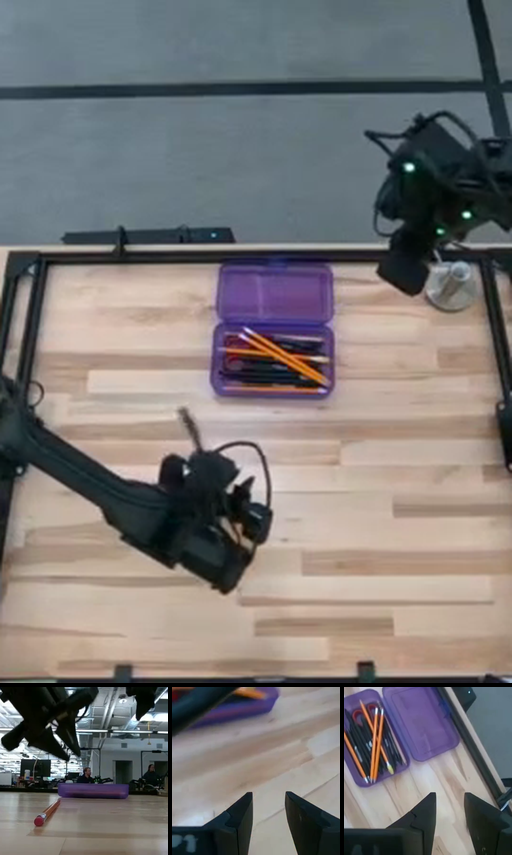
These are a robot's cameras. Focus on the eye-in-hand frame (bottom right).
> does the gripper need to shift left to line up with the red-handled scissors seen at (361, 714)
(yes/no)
yes
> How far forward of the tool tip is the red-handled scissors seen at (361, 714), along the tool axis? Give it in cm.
31.5
